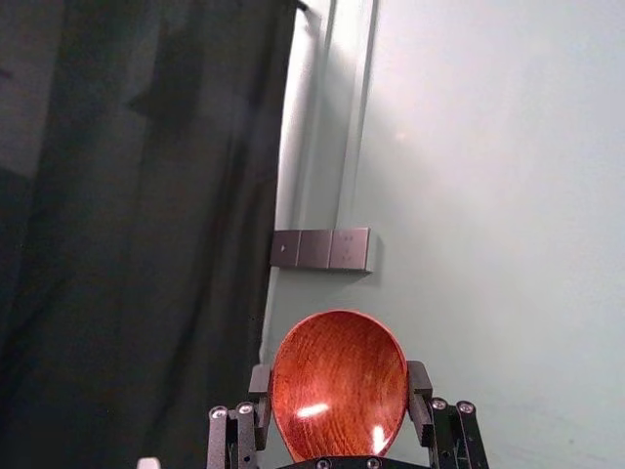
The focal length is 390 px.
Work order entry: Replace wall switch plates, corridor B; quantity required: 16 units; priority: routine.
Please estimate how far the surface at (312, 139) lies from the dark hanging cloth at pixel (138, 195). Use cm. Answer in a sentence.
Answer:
I'd say 42.1 cm.
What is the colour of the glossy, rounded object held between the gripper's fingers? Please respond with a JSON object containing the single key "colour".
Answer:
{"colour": "reddish-brown"}
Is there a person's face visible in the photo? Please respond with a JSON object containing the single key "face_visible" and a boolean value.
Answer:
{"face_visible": false}
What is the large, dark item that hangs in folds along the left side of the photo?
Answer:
A dark curtain or cloth
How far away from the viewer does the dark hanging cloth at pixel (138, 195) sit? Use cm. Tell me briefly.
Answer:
Roughly 75.8 cm.
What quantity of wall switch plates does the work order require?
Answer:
The work order requires 16 units.
